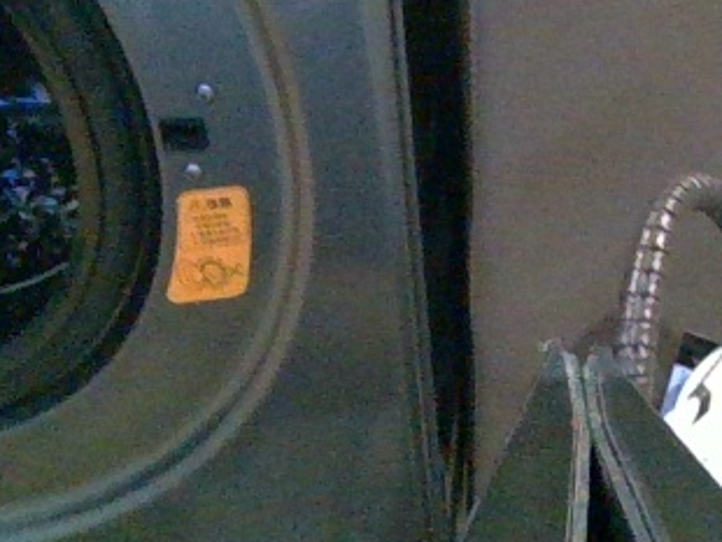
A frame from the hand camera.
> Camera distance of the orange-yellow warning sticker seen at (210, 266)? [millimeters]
Around 416 millimeters.
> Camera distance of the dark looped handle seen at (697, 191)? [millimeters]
Around 274 millimeters.
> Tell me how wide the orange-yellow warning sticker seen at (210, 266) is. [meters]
About 0.033 meters, judging by the image.
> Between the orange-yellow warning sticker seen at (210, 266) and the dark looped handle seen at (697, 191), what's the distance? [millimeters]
Straight line: 236 millimeters.
